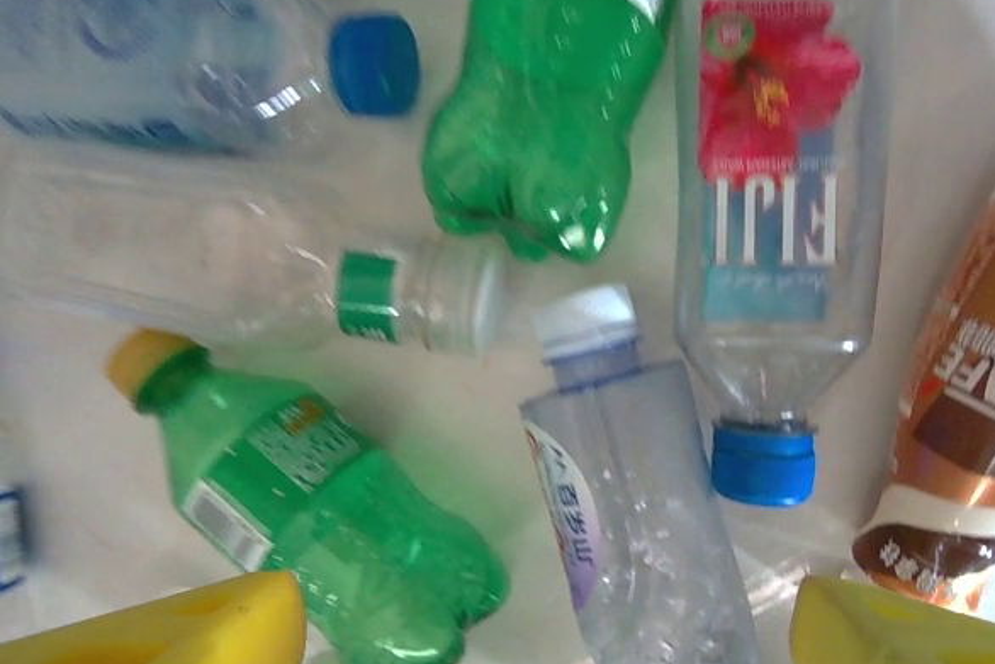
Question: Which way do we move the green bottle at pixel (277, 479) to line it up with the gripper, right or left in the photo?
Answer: right

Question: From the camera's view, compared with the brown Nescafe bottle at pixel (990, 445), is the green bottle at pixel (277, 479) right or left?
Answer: left

